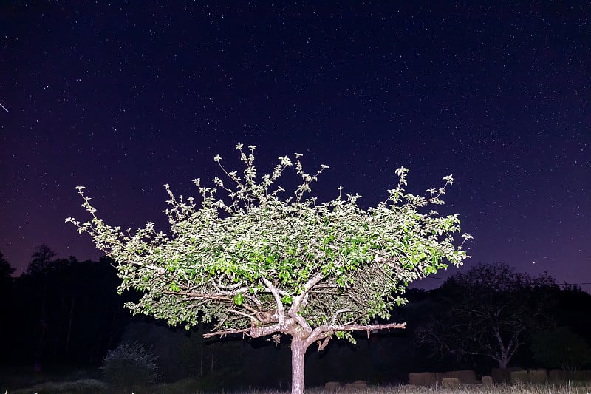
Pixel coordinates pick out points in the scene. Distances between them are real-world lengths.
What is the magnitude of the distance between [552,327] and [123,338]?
183 ft

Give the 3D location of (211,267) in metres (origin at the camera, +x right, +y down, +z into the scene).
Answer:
(-2.38, 2.01, 12.95)

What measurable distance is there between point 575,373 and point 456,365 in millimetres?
26016

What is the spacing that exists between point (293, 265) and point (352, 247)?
3.44m

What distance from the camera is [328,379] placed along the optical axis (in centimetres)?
6138

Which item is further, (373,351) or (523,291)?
(373,351)

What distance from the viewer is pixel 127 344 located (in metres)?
43.2

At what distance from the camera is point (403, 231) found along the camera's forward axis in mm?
15078

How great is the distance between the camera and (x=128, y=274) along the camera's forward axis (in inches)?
676

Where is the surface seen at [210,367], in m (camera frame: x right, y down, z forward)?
(-9.12, 18.39, 49.19)

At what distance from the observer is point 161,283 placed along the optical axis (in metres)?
17.3

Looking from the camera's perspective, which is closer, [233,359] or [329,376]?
[233,359]

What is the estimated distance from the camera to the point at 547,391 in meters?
23.2

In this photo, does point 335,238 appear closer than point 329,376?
Yes

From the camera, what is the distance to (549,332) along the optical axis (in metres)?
44.6

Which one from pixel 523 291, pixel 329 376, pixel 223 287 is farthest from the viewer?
pixel 329 376

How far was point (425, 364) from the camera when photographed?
211 feet

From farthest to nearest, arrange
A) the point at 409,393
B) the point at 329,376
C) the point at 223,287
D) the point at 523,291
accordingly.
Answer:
the point at 329,376, the point at 523,291, the point at 409,393, the point at 223,287

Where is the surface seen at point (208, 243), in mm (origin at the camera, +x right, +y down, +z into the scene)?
(-2578, 1382, 13555)

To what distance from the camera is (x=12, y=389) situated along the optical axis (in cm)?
4747

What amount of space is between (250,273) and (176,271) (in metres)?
2.28

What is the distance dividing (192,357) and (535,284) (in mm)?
38407

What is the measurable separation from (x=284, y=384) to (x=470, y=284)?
2577 centimetres
